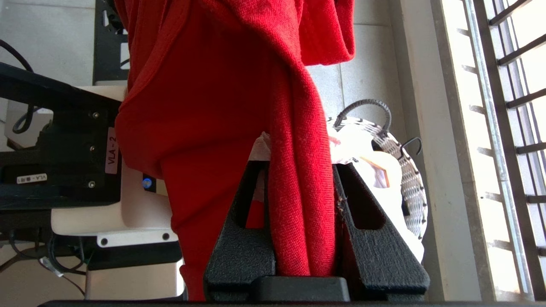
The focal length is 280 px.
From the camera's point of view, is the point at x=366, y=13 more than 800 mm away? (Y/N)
Y
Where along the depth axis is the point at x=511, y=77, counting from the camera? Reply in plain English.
In this image, the depth of the point at x=511, y=77 is roughly 772 mm.
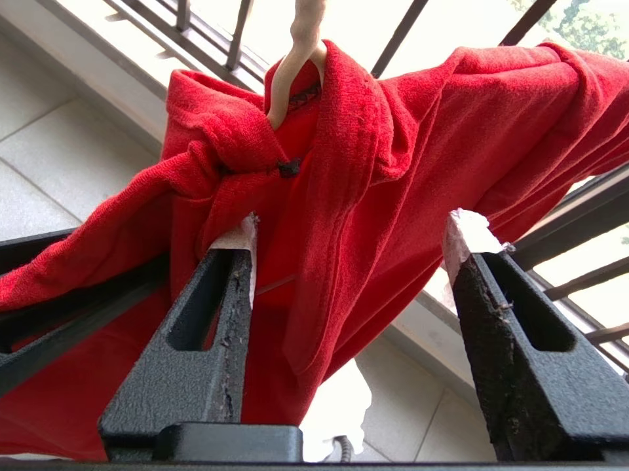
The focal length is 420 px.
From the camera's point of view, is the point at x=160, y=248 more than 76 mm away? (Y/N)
Y
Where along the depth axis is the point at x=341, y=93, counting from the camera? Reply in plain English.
In this image, the depth of the point at x=341, y=93 is roughly 94 mm.
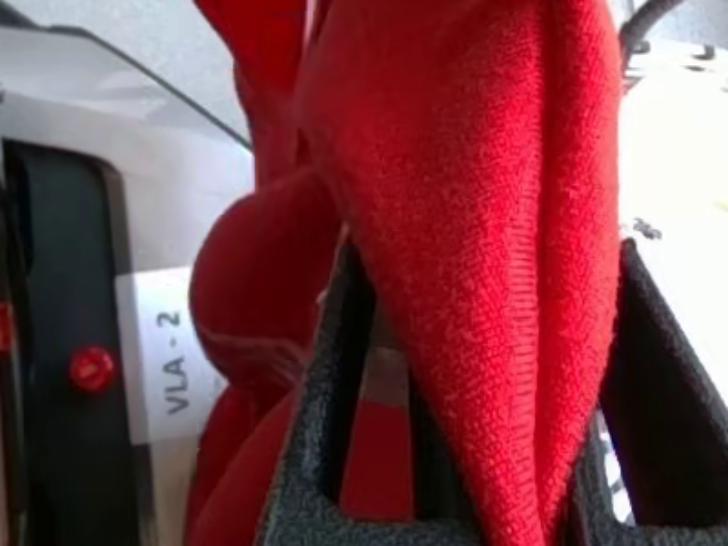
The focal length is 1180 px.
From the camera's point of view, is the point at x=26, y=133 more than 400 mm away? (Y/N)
Y
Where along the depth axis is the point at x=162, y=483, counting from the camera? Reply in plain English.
In this image, the depth of the point at x=162, y=483 is roughly 696 mm.
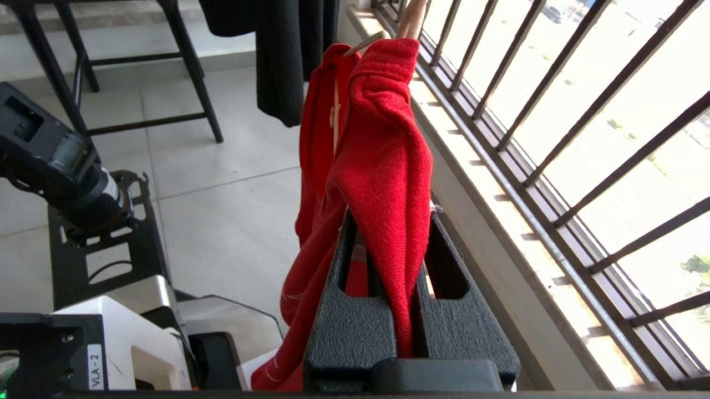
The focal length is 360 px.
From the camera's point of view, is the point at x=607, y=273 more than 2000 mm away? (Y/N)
N
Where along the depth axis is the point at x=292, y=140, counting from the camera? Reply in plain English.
In this image, the depth of the point at x=292, y=140 is roughly 1375 mm.
